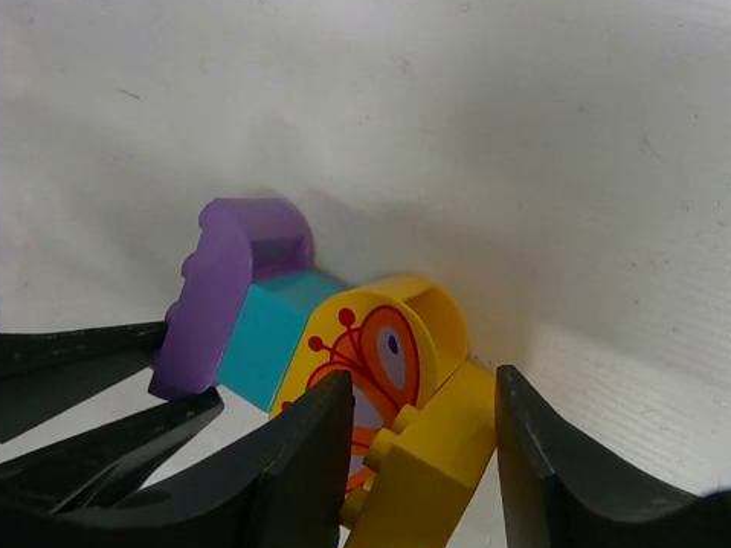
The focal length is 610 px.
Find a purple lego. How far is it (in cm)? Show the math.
Pixel: (254, 240)
Endpoints: (201, 391), (269, 199)
Apparent size = √((269 − 201)² + (391 − 199)²) = 204 px
Actual size ≈ 5.9 cm
Distance from the camera = focal length × actual size / apparent size = 610 × 5.9 / 204 = 17.6 cm
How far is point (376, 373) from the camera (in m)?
0.153
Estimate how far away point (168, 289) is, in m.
0.229
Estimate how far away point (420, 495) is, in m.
0.120
